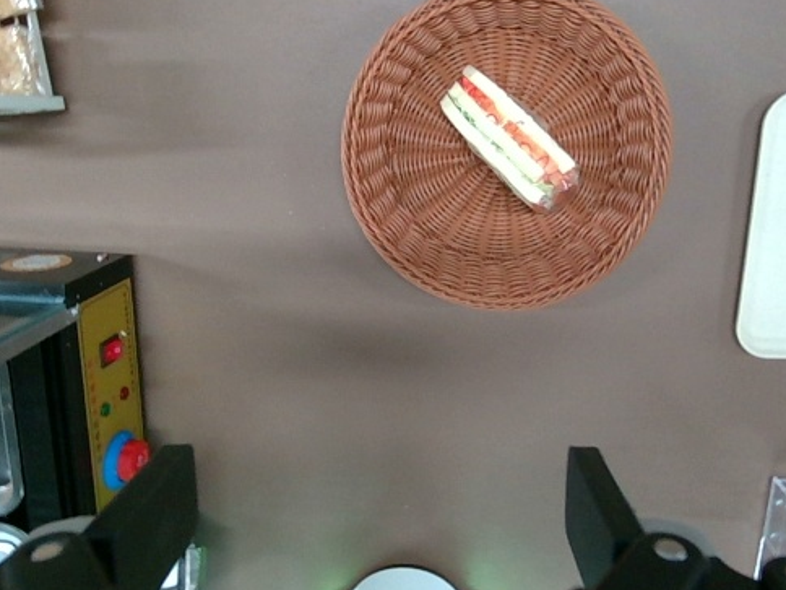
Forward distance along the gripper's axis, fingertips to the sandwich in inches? 14.5
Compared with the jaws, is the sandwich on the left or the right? right
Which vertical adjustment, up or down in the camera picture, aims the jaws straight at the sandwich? up
